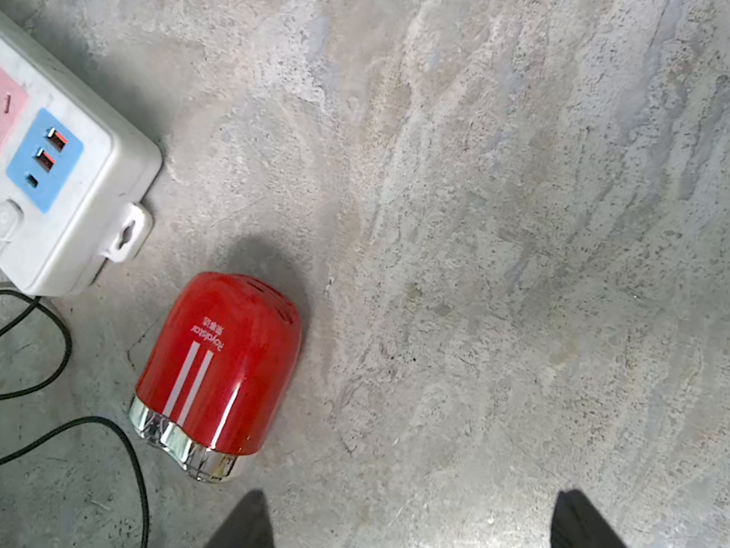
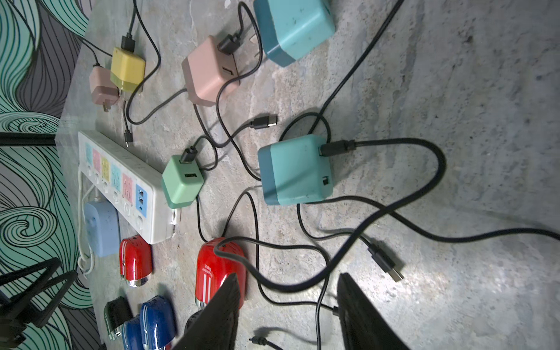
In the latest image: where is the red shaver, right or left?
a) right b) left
b
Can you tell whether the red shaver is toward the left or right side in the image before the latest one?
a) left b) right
a
